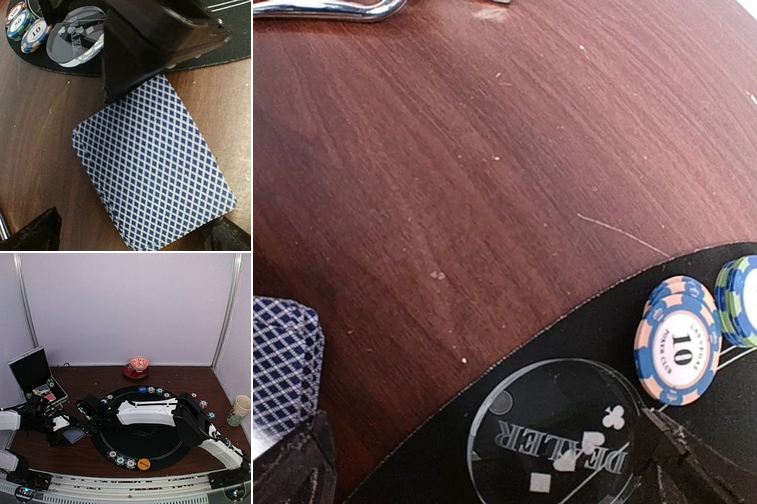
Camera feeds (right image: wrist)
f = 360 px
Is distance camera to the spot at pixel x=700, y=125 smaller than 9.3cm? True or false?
false
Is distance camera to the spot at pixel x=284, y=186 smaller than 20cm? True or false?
true
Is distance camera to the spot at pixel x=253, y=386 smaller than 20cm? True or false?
true
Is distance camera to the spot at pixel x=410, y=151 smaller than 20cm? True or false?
true
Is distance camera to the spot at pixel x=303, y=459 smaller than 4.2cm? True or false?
false
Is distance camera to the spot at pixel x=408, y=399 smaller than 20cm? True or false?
true
